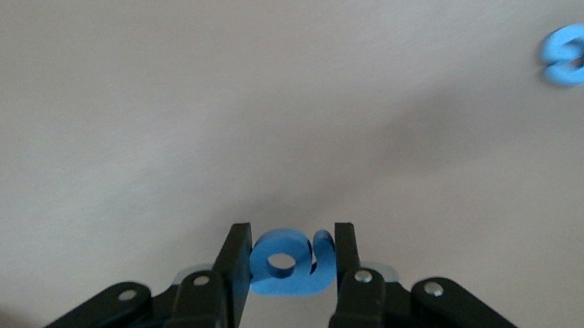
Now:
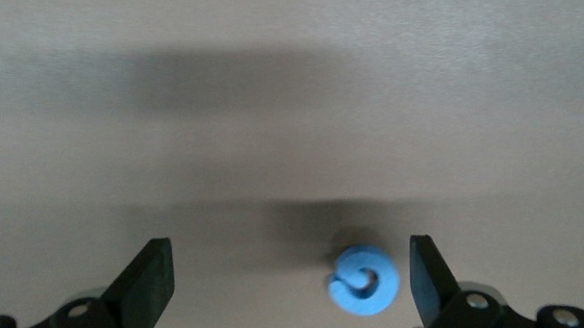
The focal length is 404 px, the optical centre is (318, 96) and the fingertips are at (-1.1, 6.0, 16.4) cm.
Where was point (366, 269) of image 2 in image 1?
[572, 41]
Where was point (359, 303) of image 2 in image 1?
[580, 72]
